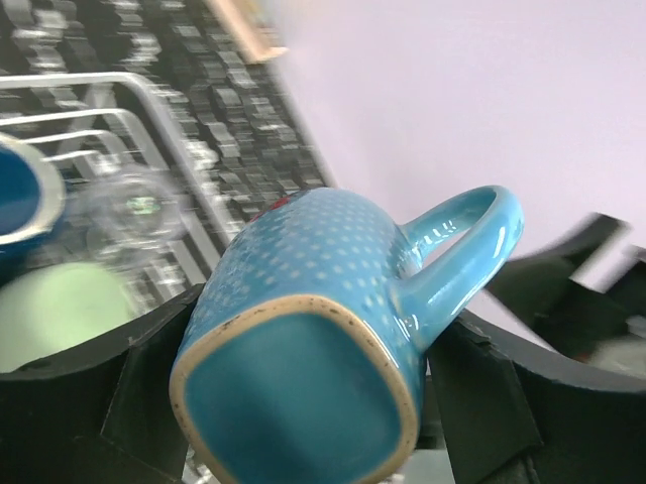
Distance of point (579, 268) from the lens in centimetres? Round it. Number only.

27

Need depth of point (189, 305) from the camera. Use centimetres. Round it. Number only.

12

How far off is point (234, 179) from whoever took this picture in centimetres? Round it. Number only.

53

